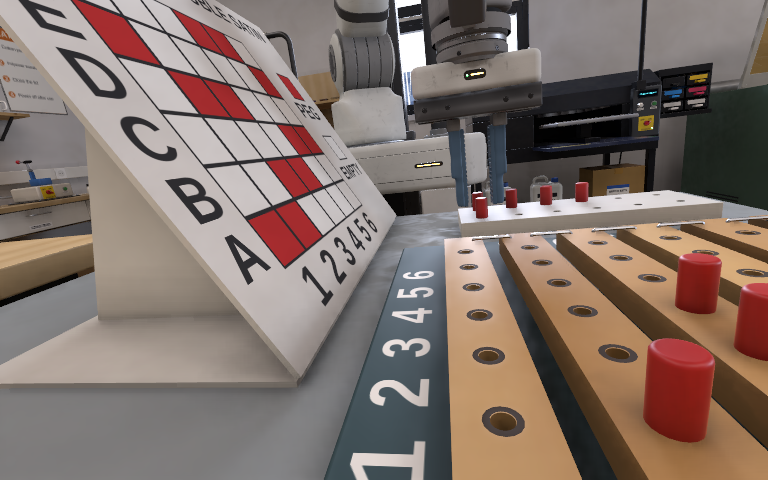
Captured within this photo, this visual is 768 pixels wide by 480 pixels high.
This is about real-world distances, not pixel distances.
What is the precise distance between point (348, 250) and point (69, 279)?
37.5 cm

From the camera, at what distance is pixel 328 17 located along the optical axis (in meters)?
3.271

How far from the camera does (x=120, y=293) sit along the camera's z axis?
0.249m

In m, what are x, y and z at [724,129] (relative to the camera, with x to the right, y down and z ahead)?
(2.299, -0.746, 2.435)

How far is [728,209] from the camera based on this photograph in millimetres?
355

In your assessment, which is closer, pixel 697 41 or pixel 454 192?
pixel 454 192

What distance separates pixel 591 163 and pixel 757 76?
3.706 ft

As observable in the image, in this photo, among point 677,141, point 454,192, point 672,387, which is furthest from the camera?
point 677,141

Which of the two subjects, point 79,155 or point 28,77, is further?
point 79,155

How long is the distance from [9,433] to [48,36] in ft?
0.552

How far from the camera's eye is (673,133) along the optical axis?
10.178 ft

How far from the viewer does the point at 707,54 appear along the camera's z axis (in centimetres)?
292.0

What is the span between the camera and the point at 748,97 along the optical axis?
222.8 centimetres

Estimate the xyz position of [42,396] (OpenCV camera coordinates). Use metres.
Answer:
(-0.168, 0.077, 0.178)

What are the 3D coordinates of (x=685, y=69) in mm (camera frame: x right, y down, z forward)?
(1773, -1003, 2121)

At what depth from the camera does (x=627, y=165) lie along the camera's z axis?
2339mm

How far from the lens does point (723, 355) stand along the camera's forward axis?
109mm

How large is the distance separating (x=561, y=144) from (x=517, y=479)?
242.9 cm

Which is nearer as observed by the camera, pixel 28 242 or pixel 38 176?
pixel 28 242

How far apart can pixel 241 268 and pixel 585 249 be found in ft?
0.629

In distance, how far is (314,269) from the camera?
0.733ft

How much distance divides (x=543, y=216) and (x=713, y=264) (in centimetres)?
21.9

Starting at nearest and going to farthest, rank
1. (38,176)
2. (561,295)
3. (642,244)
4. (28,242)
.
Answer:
(561,295), (642,244), (28,242), (38,176)
